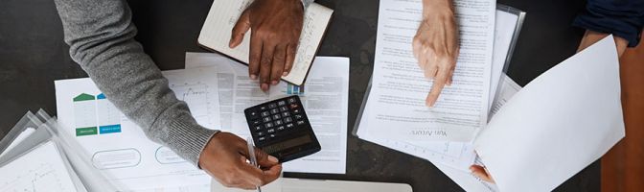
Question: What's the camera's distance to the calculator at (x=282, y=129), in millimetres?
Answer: 1297mm

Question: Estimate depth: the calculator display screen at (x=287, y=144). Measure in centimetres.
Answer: 129.1cm

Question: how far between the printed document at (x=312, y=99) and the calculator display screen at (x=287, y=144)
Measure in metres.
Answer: 0.095m

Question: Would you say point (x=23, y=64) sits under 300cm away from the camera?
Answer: yes

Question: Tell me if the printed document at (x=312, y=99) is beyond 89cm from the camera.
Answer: yes

